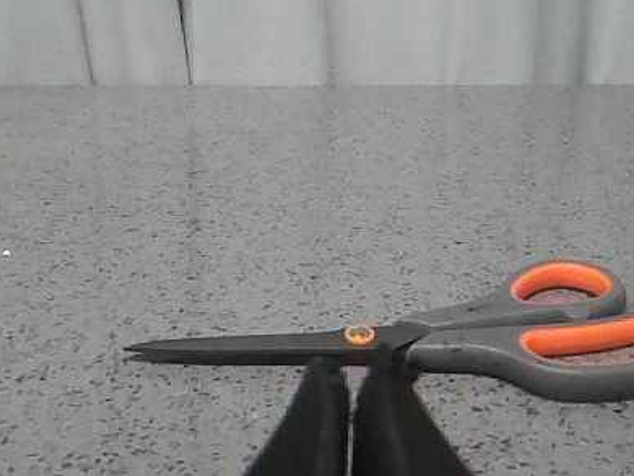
- What distance is the scissors at pixel column 483, row 337 from the camera at? (Unit: millimetres) Answer in a sentence.
- The z-distance from the camera to the scissors at pixel column 483, row 337 is 279 millimetres.
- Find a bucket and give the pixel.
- I can't tell, because I don't see any bucket.
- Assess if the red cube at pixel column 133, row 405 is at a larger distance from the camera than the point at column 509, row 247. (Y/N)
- No red cube in view, so I can't say.
